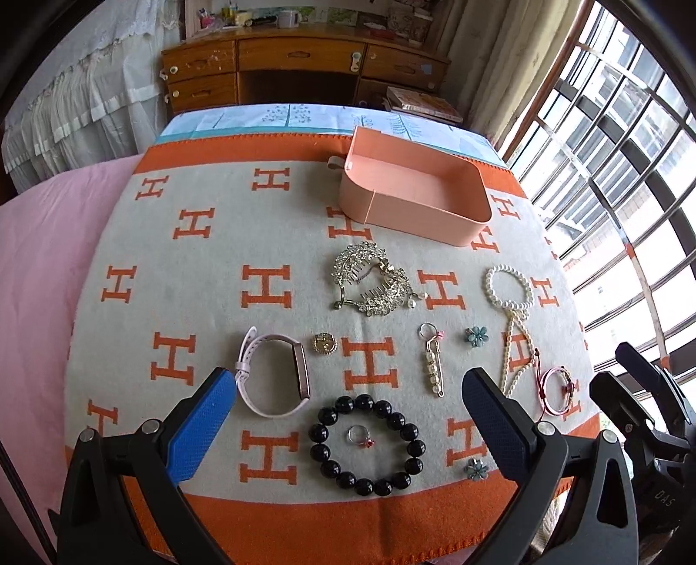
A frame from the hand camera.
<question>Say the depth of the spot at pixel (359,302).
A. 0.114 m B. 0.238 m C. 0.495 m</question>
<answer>B. 0.238 m</answer>
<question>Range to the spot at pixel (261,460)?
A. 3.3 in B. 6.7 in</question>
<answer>B. 6.7 in</answer>
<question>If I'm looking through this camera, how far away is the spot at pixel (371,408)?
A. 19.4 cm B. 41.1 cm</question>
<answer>A. 19.4 cm</answer>
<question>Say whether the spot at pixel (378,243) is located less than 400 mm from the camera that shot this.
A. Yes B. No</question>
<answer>A. Yes</answer>
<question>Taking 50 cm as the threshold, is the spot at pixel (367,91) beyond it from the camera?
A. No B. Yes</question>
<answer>B. Yes</answer>
